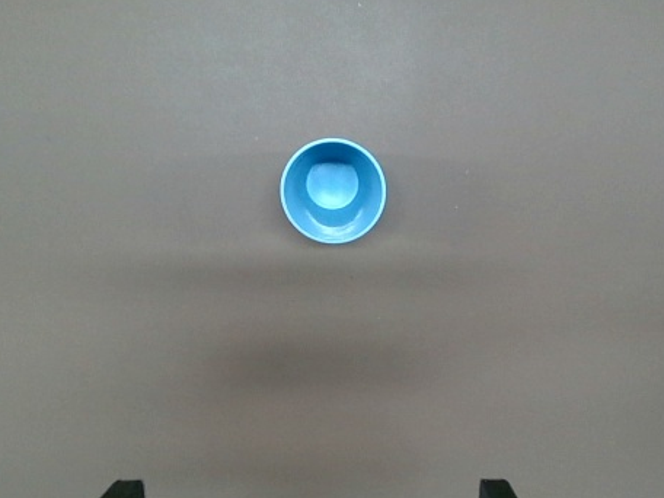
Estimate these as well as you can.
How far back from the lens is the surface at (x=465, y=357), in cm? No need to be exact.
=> That's 55 centimeters.
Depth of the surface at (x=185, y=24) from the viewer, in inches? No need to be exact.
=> I'd say 20 inches.
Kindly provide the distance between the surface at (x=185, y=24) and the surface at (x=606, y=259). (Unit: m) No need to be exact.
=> 0.45 meters or so.
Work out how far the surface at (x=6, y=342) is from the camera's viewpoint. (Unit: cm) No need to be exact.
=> Estimated at 55 centimeters.
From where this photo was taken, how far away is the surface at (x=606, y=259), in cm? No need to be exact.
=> It's 54 centimeters away.
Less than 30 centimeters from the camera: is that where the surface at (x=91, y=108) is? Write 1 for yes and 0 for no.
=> 0
